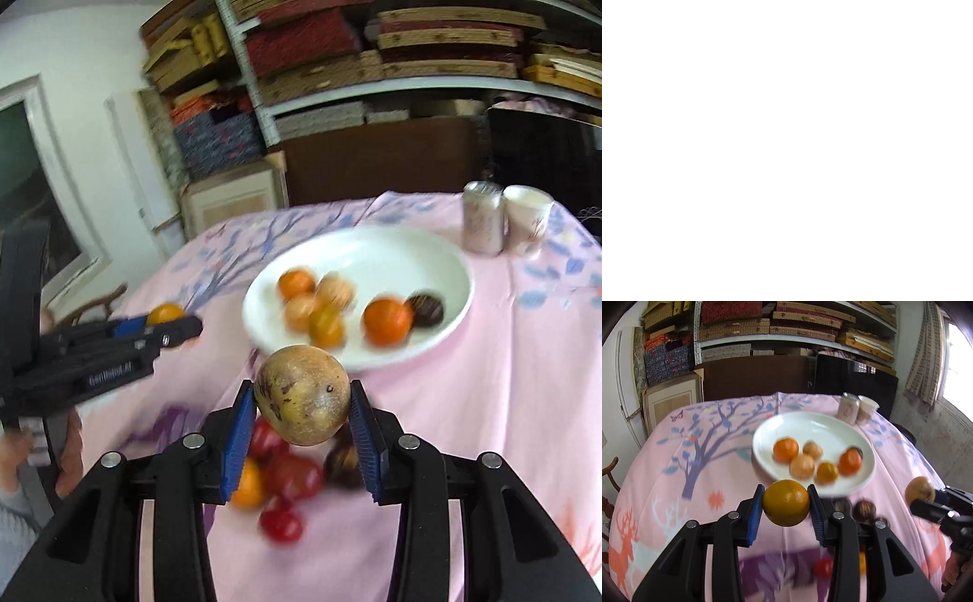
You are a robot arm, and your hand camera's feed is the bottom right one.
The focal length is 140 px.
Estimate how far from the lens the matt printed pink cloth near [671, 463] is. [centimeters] That's 24.7 centimeters.
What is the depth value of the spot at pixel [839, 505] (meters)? That's 0.190 meters.
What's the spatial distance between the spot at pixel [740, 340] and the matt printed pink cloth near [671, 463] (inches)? Around 39.0 inches.
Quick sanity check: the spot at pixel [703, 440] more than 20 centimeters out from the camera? yes
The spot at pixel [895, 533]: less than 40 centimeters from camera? yes
